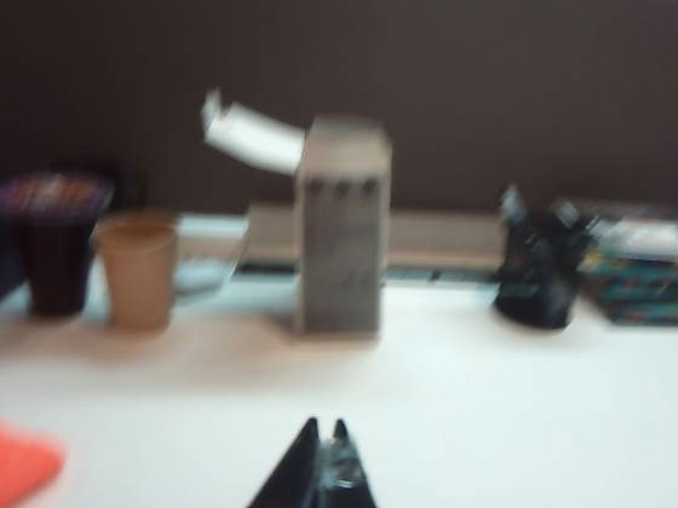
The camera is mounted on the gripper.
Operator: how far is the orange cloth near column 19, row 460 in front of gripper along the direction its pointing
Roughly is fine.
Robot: about 6 in
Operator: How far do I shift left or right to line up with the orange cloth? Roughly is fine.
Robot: left by 9 in
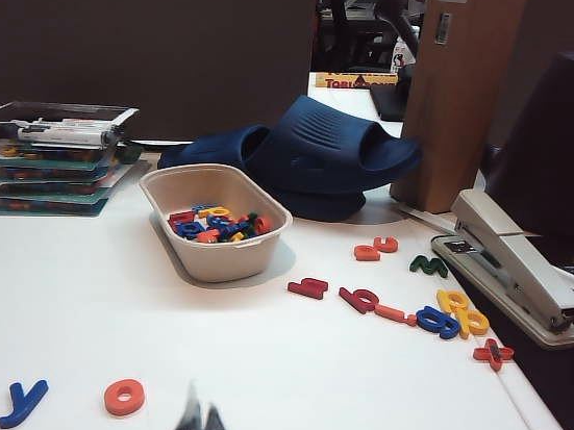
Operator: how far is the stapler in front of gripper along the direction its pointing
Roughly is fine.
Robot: about 11 in
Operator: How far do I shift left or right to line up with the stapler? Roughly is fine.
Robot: right by 8 in
